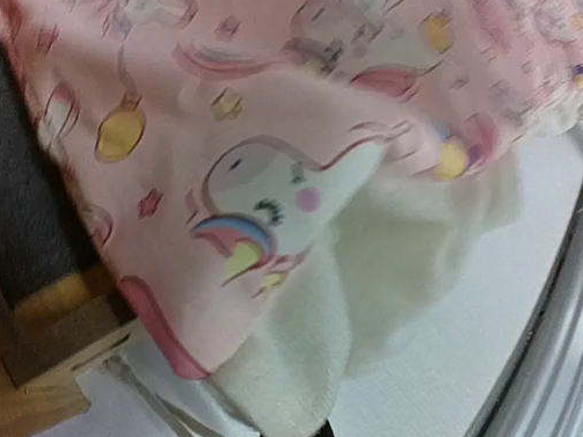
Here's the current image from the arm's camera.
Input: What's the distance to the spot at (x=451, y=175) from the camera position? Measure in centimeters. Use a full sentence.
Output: The estimated depth of the spot at (x=451, y=175) from the camera is 10.4 cm.
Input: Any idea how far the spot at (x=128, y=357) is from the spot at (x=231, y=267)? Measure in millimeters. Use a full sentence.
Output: The segment joining the spot at (x=128, y=357) and the spot at (x=231, y=267) has a length of 134 mm.
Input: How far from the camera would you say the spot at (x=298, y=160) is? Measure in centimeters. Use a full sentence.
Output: The range from the camera to the spot at (x=298, y=160) is 7.4 cm.
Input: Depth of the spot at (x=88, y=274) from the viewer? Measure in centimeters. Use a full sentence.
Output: The camera sees the spot at (x=88, y=274) at a depth of 10.3 cm.
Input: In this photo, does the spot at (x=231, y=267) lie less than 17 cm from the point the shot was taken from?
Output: yes
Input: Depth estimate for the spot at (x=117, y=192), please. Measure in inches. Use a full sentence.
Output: The camera is separated from the spot at (x=117, y=192) by 3.2 in.
